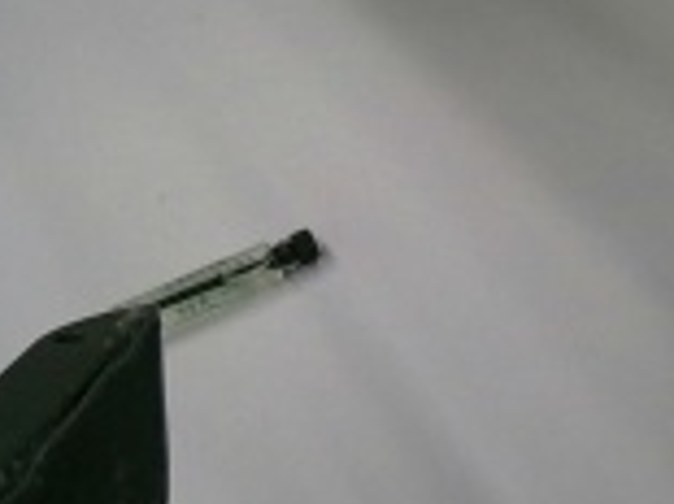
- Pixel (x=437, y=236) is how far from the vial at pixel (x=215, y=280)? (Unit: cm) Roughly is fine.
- Best guess: 6cm.
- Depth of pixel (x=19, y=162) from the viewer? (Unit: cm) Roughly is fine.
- About 28cm.
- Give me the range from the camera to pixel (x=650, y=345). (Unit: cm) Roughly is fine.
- The camera is 21cm from pixel (x=650, y=345).
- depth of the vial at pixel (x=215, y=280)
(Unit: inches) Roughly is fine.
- Maybe 9in.
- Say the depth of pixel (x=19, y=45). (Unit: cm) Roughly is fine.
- It's roughly 31cm from the lens.
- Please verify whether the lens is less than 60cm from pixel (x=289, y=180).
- Yes.
